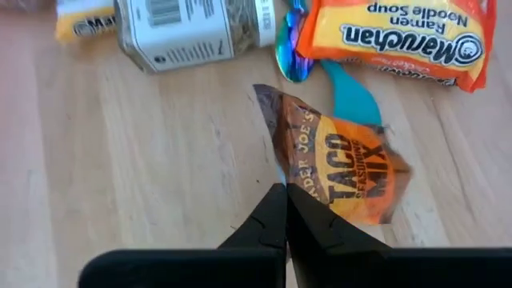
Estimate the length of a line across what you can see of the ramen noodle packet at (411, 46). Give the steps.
Real size: about 13.9 cm
Endpoints: (298, 46), (491, 46)
Apparent size = 491 - 298 = 193 px
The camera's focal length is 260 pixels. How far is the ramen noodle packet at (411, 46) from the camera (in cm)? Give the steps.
Distance from the camera = focal length * real size / apparent size = 260 * 13.9 / 193 = 18.7 cm
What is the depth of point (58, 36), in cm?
19.1
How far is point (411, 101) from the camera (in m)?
0.21
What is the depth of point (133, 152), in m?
0.20
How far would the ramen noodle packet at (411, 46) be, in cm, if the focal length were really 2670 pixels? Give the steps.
Distance from the camera = focal length * real size / apparent size = 2670 * 13.9 / 193 = 192.3 cm
